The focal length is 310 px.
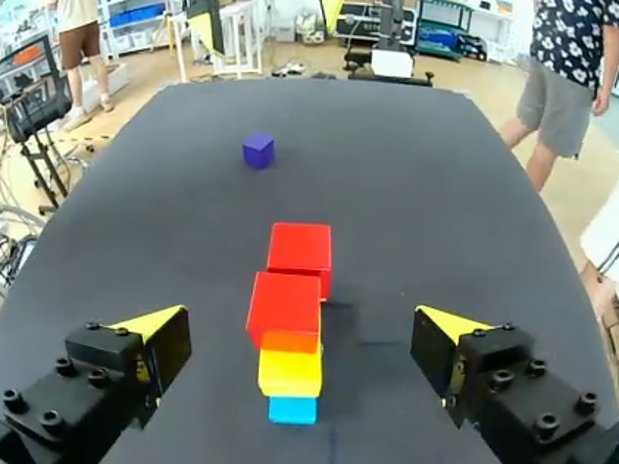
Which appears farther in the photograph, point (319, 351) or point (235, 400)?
point (235, 400)

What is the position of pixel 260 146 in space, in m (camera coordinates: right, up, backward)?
(-0.060, 0.105, -0.370)

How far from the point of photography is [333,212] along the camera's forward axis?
33.7cm

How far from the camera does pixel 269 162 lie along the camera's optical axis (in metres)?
0.395

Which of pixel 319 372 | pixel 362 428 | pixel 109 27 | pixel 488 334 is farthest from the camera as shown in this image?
pixel 109 27

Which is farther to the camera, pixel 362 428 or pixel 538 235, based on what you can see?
pixel 538 235

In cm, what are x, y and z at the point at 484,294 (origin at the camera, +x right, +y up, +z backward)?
(16.7, -6.4, -26.2)

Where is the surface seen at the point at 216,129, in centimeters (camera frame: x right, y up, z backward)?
(-14.6, 15.8, -45.3)

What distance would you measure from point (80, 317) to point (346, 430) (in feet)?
0.854

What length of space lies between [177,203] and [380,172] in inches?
9.94

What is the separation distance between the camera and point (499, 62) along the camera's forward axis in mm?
3173

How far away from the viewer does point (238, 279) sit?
0.914ft

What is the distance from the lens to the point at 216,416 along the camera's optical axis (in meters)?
0.196

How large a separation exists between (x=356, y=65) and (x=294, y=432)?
9.804 feet

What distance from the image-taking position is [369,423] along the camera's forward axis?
19.4cm

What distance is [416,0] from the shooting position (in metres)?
2.565

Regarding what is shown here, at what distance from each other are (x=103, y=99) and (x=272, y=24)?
7.349 ft

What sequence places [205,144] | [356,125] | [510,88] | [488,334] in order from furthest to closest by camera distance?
[510,88], [356,125], [205,144], [488,334]

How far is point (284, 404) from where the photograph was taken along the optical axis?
0.179m

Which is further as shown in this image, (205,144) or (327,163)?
(205,144)

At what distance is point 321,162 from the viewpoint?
1.294ft

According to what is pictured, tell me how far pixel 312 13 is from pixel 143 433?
4021mm

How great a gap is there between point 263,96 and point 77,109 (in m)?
2.635
